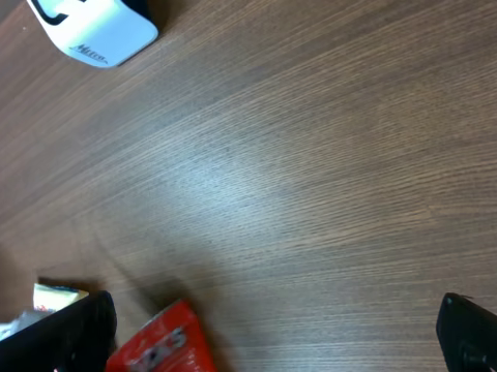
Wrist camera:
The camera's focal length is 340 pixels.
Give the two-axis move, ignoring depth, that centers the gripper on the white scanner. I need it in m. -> left: 0.158m / up: 0.074m
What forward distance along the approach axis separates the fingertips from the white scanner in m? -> 0.254m
